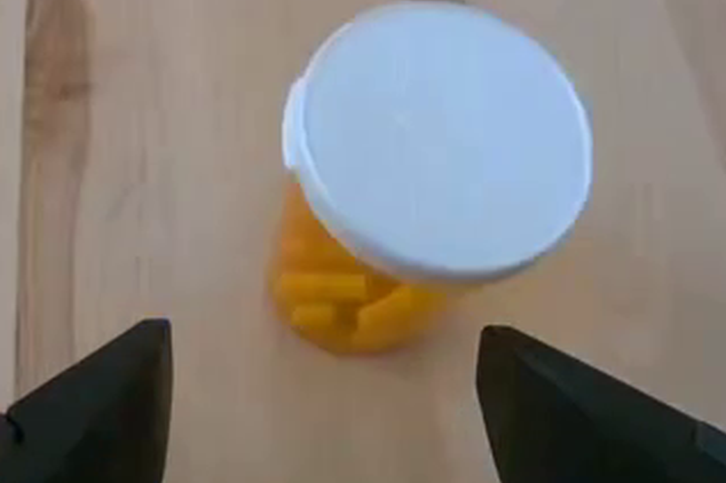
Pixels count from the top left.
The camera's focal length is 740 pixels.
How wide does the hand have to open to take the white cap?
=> The real width of the white cap is roughly 4.7 cm.
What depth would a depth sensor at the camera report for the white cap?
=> The camera is separated from the white cap by 11.8 cm.
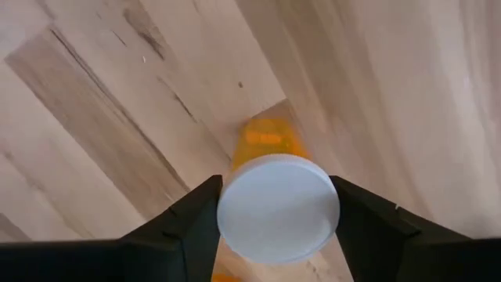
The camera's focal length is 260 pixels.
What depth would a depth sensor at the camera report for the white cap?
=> The camera is separated from the white cap by 8.1 cm.
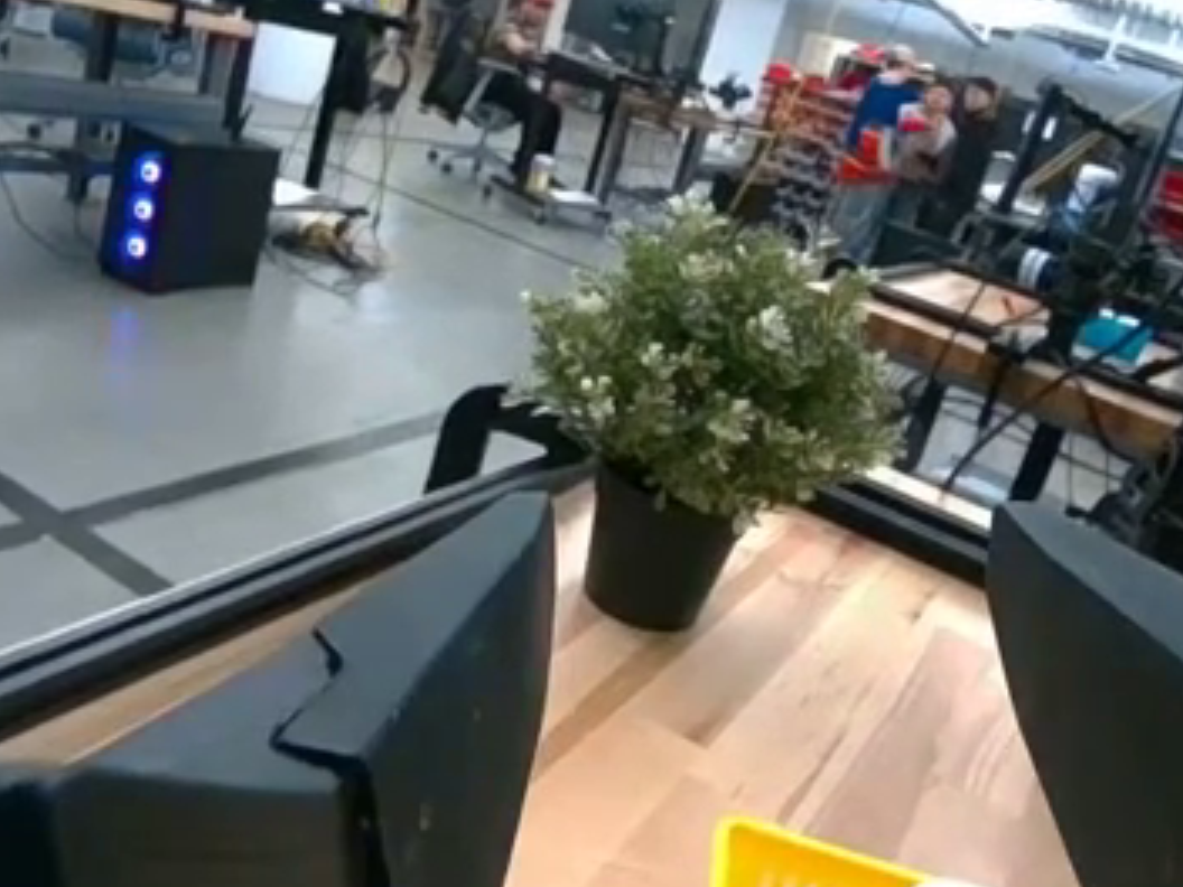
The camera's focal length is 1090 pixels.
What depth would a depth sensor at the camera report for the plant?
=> The camera is separated from the plant by 50.0 cm.
